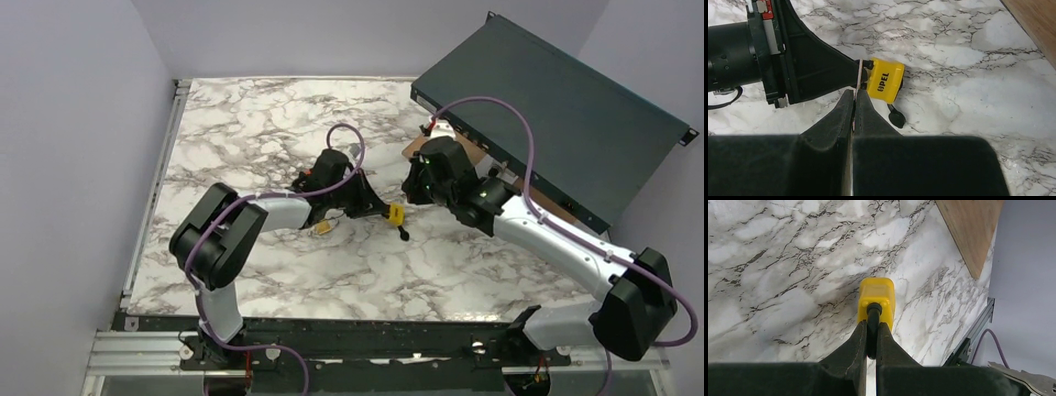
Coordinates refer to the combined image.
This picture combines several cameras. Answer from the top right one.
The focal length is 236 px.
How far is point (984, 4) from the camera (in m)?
0.275
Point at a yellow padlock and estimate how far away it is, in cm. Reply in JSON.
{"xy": [884, 83], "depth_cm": 26.6}
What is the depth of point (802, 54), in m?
0.212
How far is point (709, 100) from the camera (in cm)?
38.4
